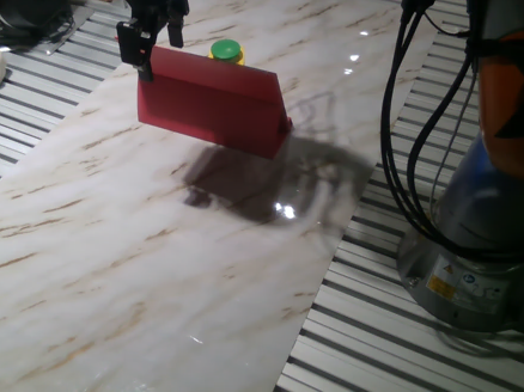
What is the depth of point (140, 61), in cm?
76.4
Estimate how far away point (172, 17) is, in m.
0.801
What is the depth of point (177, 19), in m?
0.814
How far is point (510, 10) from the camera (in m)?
0.482
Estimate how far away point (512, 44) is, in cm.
48.8
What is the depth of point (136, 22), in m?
0.743
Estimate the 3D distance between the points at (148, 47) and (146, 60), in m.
0.019
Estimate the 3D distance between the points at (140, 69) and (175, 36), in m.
0.099
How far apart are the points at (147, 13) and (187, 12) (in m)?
0.108
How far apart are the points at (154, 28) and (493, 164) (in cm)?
46.9
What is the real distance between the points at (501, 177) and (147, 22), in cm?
48.6
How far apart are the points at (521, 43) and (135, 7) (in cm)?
47.4
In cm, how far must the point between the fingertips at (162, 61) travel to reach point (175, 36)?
4.7
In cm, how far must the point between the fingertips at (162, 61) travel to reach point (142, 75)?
5.5
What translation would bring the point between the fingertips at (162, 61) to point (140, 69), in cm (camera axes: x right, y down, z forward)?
-2.5, 2.3, -5.0
